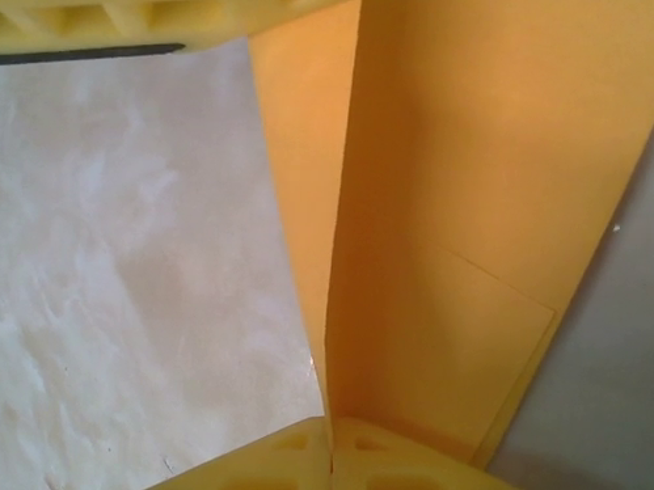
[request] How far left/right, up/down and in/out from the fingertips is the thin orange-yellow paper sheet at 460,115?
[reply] right: 2 cm / up: 6 cm / forward: 1 cm
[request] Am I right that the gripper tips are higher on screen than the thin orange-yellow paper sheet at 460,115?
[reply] no
